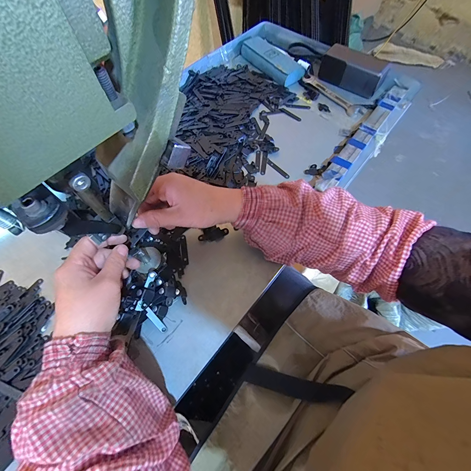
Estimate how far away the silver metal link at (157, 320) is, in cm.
31.3
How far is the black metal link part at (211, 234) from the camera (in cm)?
37.6
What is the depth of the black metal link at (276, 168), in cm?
43.5
